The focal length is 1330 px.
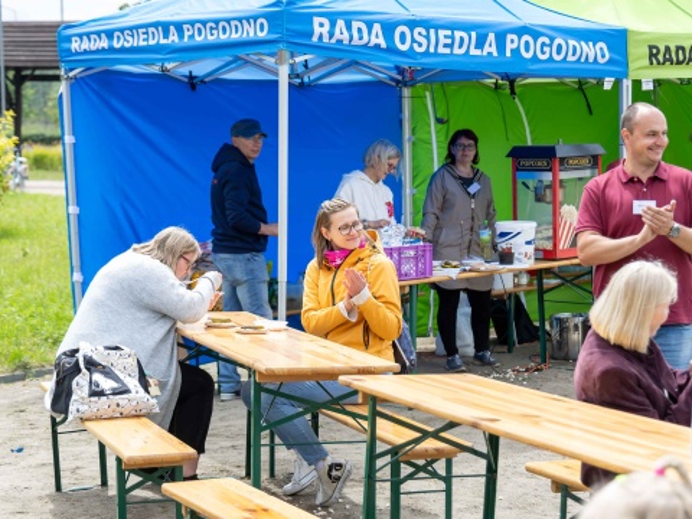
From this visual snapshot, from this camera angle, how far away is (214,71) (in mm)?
9384

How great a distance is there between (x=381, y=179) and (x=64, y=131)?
2.29m

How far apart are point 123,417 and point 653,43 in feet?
16.1

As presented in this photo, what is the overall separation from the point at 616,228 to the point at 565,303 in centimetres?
606

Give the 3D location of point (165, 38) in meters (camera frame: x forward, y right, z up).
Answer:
(7.68, -1.04, 1.28)

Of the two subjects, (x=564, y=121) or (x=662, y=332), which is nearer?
(x=662, y=332)

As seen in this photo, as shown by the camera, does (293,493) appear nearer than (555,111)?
Yes

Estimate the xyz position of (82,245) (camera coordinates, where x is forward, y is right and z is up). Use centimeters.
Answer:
(888, -175, 9)

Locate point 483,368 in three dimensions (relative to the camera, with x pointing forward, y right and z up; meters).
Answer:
(9.68, 1.01, -0.80)

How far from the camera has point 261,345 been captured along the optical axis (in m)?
5.95

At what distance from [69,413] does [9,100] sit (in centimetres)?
4619

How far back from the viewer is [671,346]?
5444 mm

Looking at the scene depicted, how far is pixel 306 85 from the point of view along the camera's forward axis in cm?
1002

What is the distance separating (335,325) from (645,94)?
269 inches

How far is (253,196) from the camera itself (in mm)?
8495

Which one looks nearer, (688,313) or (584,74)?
(688,313)

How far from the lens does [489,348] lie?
32.8 feet

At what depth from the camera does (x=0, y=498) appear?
251 inches

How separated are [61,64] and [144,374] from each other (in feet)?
10.8

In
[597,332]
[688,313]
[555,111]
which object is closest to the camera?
[597,332]

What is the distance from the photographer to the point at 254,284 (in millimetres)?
8448

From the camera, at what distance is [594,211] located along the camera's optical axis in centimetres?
573

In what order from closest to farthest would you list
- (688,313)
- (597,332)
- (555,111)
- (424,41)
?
1. (597,332)
2. (688,313)
3. (424,41)
4. (555,111)
